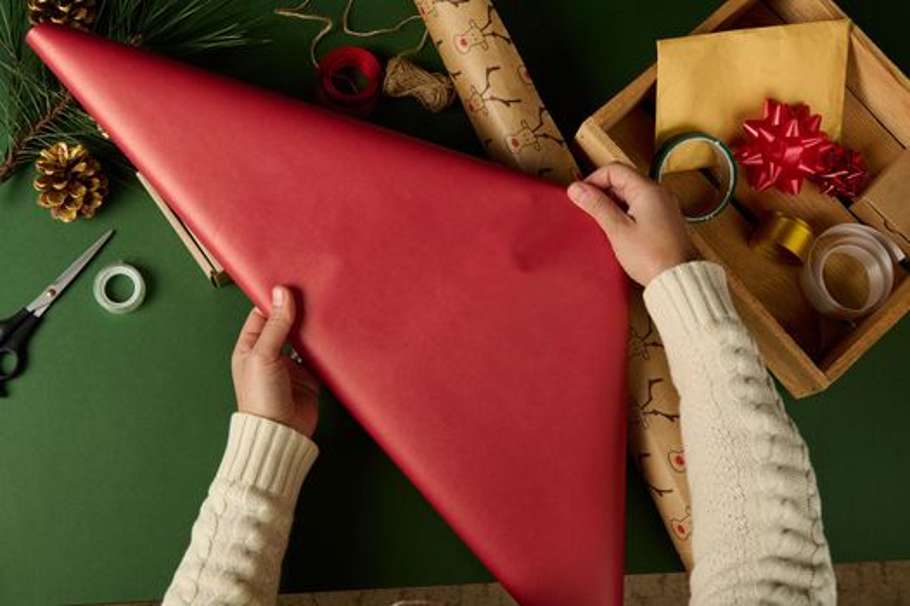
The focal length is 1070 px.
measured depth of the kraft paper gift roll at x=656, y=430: 41.3 inches
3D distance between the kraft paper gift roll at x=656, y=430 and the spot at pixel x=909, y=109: 16.7 inches
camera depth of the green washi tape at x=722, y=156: 42.8 inches
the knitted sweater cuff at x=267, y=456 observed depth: 39.1 inches
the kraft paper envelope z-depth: 43.4 inches
